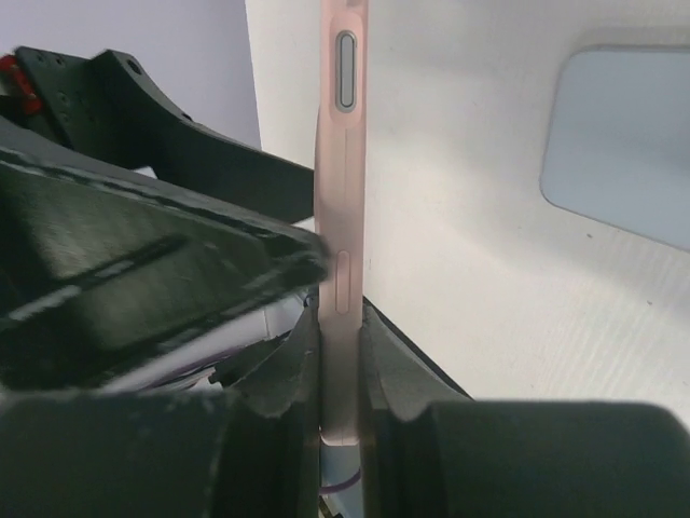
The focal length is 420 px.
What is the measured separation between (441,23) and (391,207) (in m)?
0.137

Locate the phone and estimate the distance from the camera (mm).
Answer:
[625,140], 171 mm

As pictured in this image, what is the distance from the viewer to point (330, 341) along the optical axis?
0.114m

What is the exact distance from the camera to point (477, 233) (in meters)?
0.266

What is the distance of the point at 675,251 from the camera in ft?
0.565

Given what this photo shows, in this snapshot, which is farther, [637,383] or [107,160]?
[637,383]

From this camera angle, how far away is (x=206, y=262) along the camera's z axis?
101mm

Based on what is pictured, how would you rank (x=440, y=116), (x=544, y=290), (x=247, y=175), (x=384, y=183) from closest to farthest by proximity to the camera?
(x=247, y=175) → (x=544, y=290) → (x=440, y=116) → (x=384, y=183)

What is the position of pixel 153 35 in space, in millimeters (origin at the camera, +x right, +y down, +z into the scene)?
(-226, -269, 488)

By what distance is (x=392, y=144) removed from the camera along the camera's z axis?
31.0 cm

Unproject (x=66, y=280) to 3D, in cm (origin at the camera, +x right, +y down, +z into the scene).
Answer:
(-6.8, 0.4, 10.2)

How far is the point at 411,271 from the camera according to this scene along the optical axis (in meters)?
0.343

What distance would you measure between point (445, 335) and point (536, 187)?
14.9 cm

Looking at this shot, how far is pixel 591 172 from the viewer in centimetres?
18.8

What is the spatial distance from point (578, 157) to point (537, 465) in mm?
196

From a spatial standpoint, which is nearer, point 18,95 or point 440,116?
point 18,95

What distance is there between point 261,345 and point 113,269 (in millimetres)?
329

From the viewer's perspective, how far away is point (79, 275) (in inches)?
3.98
